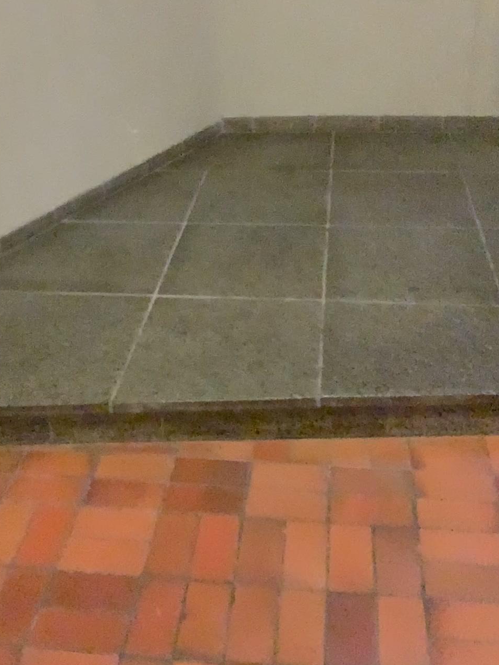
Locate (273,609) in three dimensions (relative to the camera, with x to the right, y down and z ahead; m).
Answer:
(0.05, 0.58, 1.80)

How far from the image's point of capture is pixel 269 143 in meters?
3.90

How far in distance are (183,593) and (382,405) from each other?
2.41ft

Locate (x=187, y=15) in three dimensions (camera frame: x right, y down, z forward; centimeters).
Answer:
(-28, -142, 367)

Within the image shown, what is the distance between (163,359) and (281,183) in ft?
4.51

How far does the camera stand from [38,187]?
3089mm

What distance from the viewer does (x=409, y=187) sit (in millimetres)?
3405

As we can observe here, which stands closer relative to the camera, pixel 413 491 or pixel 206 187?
pixel 413 491

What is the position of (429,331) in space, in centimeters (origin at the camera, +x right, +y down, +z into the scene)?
(52, 0, 245)

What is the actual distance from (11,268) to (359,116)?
2.01m

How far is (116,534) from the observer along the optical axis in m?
2.00

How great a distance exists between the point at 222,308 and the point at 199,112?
1.69m

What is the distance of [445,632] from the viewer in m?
1.75

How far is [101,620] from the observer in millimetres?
1786

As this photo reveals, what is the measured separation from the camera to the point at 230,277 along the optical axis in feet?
9.10

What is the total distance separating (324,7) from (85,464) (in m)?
2.57

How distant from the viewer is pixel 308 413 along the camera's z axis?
224 cm

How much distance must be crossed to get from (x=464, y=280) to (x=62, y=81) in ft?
5.31

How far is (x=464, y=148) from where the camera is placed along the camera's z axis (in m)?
3.79
